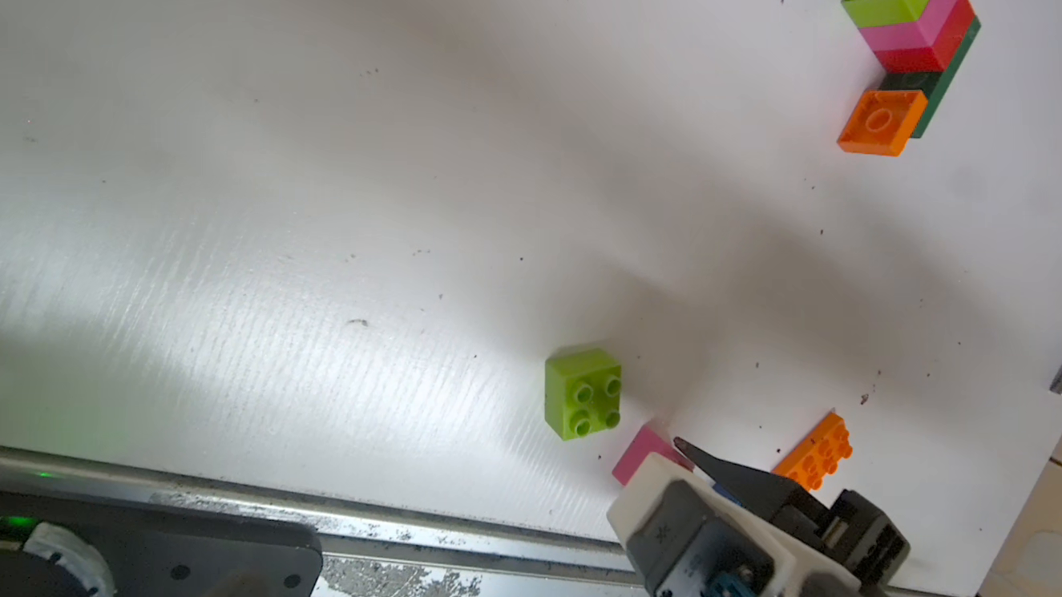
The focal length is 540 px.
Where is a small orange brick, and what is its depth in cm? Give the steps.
Pixel: (885, 115)
Edges: (868, 153), (898, 91)
Span in the image = √((898 - 868)² + (153 - 91)²) = 69 px
Physical span ≈ 3.7 cm
Distance from the camera = focal length · physical span / span in the image = 540 · 3.7 / 69 = 29.0 cm
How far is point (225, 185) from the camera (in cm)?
17.8
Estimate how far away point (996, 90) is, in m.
0.36
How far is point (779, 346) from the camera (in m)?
0.33
